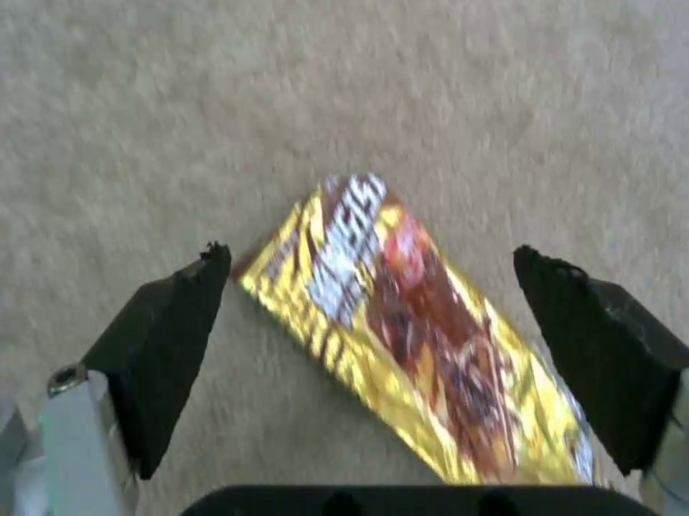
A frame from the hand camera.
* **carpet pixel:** (216, 107)
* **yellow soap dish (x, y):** not visible
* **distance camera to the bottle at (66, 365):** bottle not visible
